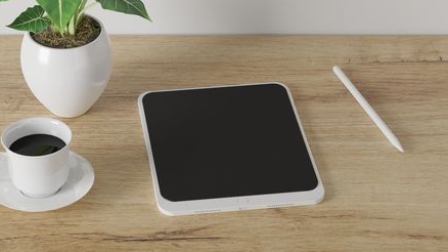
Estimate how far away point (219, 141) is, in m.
1.544
